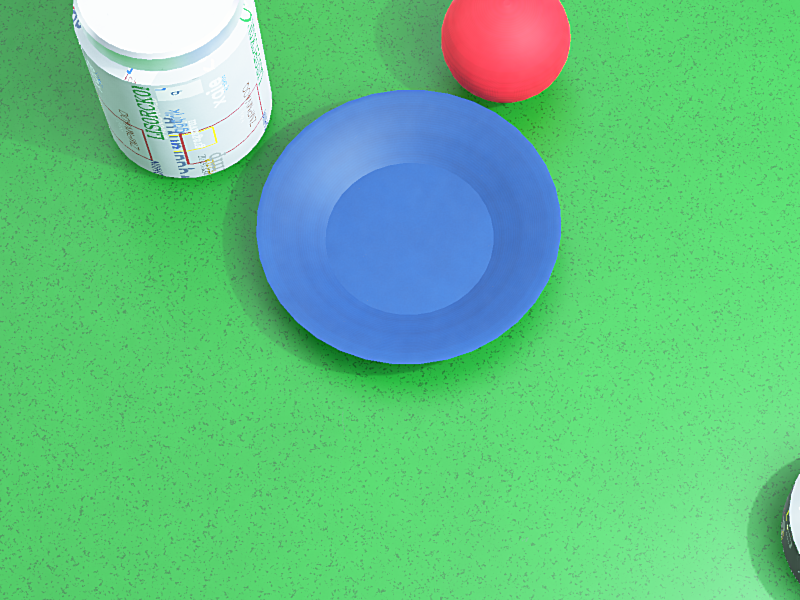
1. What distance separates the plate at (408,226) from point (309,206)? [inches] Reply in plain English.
The distance separating the plate at (408,226) and point (309,206) is roughly 2.0 inches.
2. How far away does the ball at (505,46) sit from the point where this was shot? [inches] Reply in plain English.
The estimated depth of the ball at (505,46) from the camera is 37.3 inches.
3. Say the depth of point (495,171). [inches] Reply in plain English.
In camera coordinates, point (495,171) has a depth of 38.4 inches.
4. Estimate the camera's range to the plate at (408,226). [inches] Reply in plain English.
Looking through the camera, the plate at (408,226) is about 38.2 inches away.
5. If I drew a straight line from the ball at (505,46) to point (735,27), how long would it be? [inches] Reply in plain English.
The straight-line distance between the ball at (505,46) and point (735,27) is 5.7 inches.
